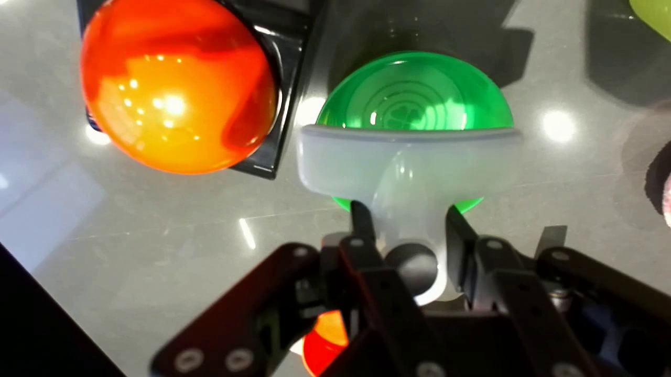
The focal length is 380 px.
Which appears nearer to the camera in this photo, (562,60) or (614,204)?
(562,60)

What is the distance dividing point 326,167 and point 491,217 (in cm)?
21.0

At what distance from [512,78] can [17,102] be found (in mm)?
368

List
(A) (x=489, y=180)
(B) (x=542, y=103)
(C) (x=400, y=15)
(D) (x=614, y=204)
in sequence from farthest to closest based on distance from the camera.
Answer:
(D) (x=614, y=204)
(B) (x=542, y=103)
(C) (x=400, y=15)
(A) (x=489, y=180)

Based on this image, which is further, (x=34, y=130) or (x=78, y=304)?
(x=78, y=304)

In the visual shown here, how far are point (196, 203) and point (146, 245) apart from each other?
8.6cm

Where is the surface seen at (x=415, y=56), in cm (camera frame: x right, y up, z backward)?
(4.8, 8.0, -23.1)

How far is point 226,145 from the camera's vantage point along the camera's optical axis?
0.593 ft

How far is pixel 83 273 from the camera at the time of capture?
417 mm

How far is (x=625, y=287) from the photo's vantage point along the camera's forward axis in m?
0.106

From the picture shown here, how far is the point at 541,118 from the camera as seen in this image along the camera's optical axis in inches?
10.35

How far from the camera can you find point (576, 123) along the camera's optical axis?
0.262 meters

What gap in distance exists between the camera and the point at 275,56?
0.603ft

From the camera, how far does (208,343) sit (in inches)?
3.27

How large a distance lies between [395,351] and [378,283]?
0.026 metres

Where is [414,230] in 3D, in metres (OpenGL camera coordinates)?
(0.030, -0.016, -0.149)

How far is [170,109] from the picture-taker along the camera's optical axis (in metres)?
0.165

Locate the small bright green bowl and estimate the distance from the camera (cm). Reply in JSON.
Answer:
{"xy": [413, 89], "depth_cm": 25.0}
